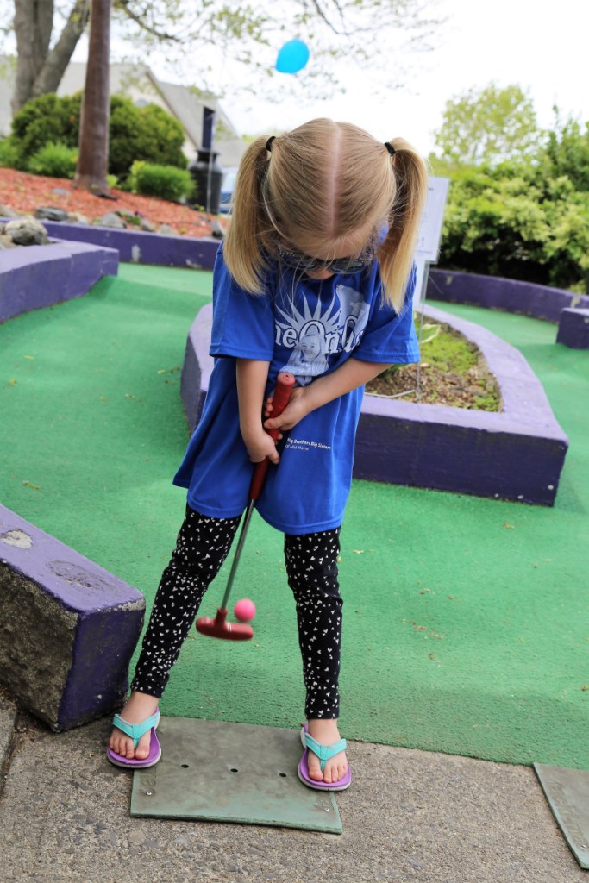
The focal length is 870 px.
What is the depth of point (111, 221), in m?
11.117
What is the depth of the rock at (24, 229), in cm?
711.7
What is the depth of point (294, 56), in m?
4.164
